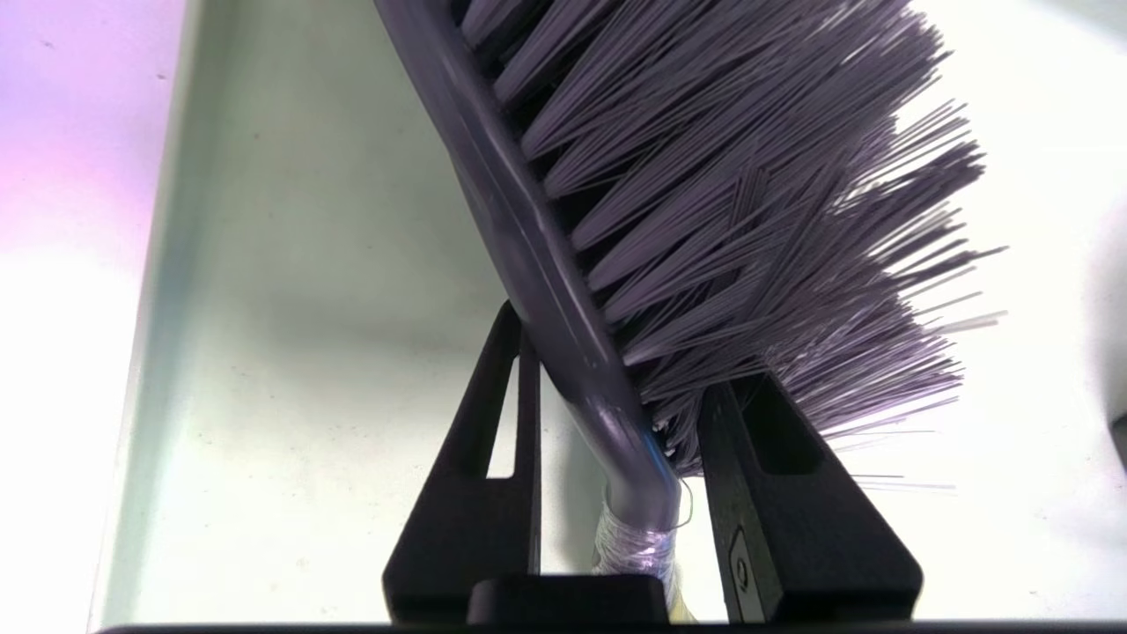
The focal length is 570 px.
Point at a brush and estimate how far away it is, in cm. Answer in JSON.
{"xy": [706, 187], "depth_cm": 12.5}
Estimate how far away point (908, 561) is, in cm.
8.4
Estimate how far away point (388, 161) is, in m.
0.13
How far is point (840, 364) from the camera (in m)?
0.14
